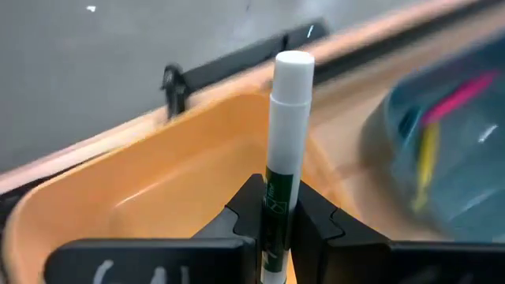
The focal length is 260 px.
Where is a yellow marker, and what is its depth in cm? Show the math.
Location: (428, 151)
Edges: (420, 209), (432, 123)
Span in the image = sqrt((432 - 420)**2 + (209 - 123)**2) = 87 px
Physical span ~ 8.4 cm
Depth = focal length * physical span / span in the image = 260 * 8.4 / 87 = 25.1 cm
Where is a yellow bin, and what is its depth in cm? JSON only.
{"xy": [166, 181], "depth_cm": 23.7}
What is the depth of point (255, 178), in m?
0.100
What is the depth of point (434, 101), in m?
0.256
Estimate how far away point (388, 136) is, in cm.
25.1
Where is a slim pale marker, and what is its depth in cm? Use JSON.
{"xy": [293, 73], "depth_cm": 6.0}
